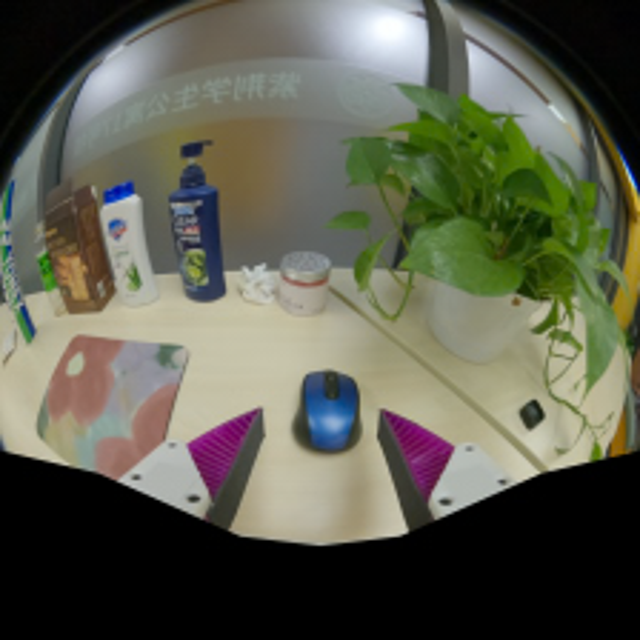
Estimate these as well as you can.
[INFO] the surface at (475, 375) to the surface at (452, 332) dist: 0.071m.
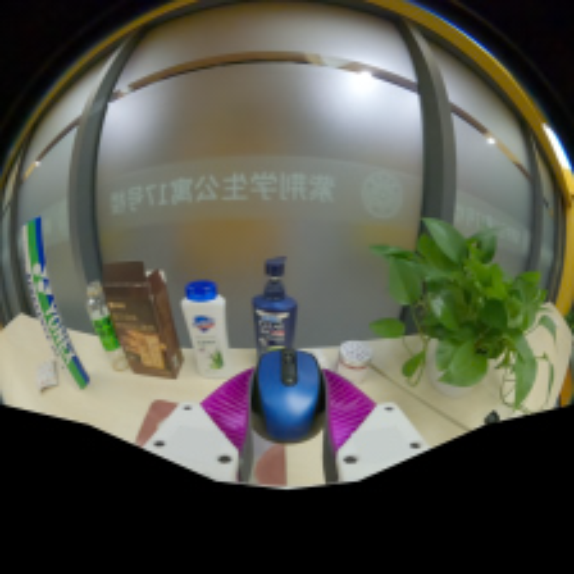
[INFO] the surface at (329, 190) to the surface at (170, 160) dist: 0.389m.
